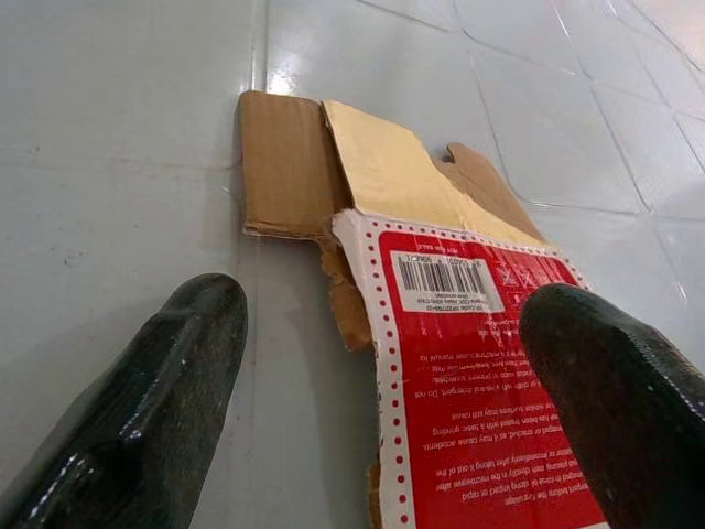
The distance from the camera to the red label near (474, 343) comes out to 11.6 cm.
The scene depth at the surface at (74, 31) is 12.6 cm.
From the camera's viewpoint, the closer of the surface at (426, 420) and the surface at (278, 103) is the surface at (426, 420).
Of the surface at (454, 212) and the surface at (529, 35), the camera is farther from the surface at (529, 35).
